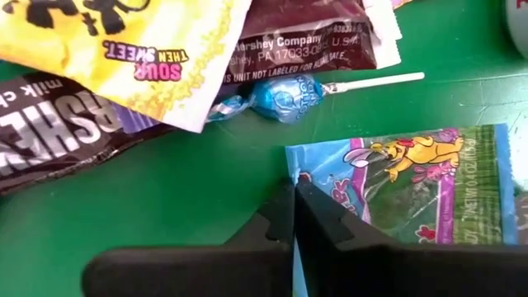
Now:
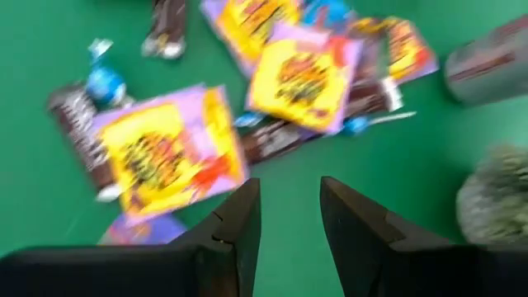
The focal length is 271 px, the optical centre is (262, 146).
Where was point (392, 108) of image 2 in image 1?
[380, 62]
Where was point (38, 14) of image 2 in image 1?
out of view
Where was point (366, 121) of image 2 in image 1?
[312, 90]
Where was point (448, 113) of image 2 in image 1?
[486, 77]
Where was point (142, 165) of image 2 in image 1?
out of view
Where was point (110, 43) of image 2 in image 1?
out of view
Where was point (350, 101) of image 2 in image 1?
[261, 30]
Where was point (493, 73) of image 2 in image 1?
out of view
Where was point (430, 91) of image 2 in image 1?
[462, 28]
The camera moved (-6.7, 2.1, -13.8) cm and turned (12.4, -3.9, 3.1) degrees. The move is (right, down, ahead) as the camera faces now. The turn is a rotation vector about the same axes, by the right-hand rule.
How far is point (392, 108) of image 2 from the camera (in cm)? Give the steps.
Match in image 1: (380, 62)
Lens distortion: small
Corrected for the turn = (380, 62) rotated by (-12.4, 3.9, -3.1) degrees = (394, 115)
Parallax in y = 115 - 108 = 7 px, too small to triangulate
Estimated depth ≈ 22.8 cm
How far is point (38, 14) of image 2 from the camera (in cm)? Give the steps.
Match in image 1: out of view, so can't triangulate
Estimated depth ≈ 19.8 cm
